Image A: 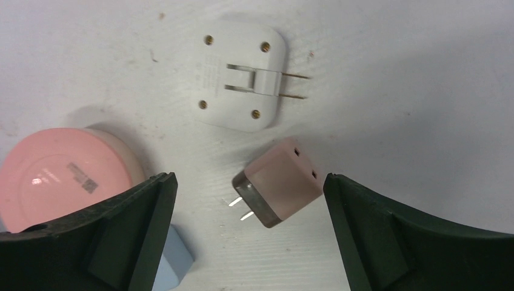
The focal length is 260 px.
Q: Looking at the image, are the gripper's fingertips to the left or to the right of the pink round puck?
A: right
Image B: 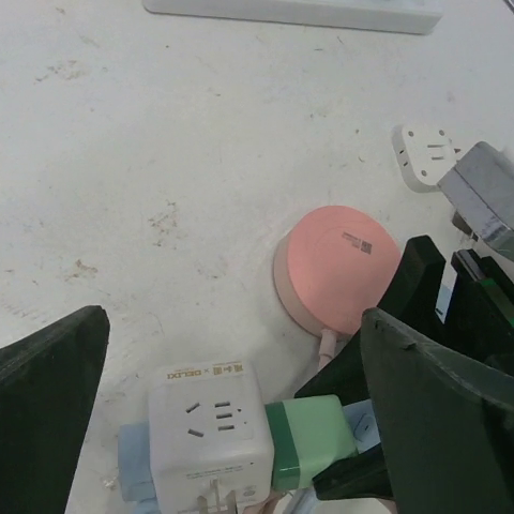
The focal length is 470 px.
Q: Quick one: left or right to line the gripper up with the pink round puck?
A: right
